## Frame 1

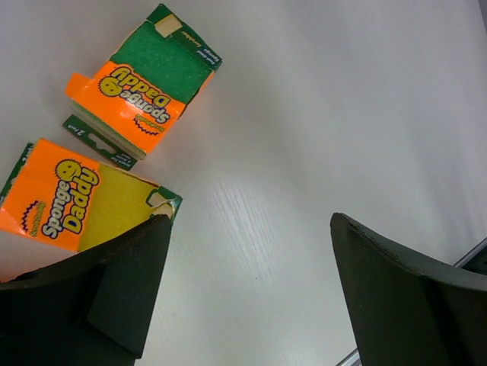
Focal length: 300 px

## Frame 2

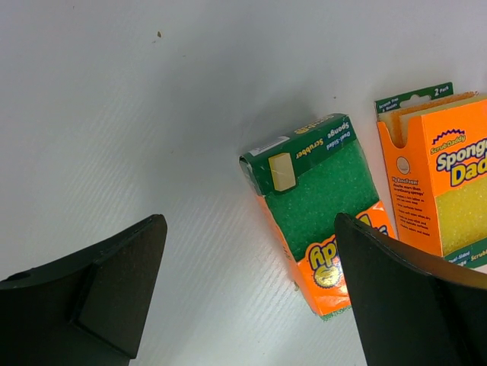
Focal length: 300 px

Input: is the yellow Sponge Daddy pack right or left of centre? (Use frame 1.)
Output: Left
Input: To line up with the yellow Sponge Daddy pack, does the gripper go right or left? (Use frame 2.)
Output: Right
